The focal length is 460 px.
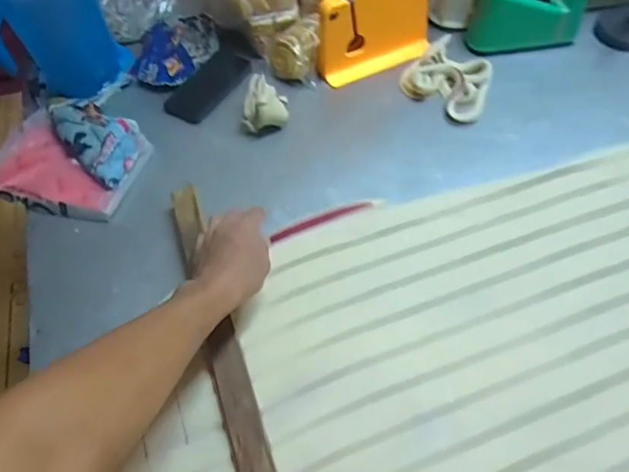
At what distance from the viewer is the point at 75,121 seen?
0.713 metres

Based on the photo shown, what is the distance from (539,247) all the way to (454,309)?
6.07 inches

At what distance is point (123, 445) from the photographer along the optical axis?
0.291 m

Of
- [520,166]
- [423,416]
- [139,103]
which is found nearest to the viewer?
[423,416]

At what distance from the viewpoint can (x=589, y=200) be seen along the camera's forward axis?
25.90 inches

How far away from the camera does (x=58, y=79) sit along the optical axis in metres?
0.770

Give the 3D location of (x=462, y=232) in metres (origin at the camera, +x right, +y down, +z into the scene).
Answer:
(0.203, -0.005, 0.629)

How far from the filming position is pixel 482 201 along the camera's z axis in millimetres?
664

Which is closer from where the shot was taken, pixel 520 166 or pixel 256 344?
pixel 256 344

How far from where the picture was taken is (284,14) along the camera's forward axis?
806mm

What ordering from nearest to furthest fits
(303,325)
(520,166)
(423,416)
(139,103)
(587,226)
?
(423,416) < (303,325) < (587,226) < (520,166) < (139,103)

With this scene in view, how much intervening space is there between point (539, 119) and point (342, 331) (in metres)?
0.499

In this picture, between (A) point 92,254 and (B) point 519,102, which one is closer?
(A) point 92,254

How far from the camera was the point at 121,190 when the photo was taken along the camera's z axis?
687 mm

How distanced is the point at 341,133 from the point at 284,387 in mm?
426

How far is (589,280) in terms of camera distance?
58.5 centimetres

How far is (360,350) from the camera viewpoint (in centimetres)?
55.5

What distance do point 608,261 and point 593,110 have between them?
306 millimetres

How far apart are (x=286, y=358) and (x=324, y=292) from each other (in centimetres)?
10.0

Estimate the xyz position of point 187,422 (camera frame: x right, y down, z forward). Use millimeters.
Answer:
(-141, 206, 508)

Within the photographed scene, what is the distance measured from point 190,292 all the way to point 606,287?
50.9 cm

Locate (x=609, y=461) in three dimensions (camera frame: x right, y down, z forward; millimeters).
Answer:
(305, 233, 473)

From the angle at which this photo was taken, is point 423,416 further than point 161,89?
No
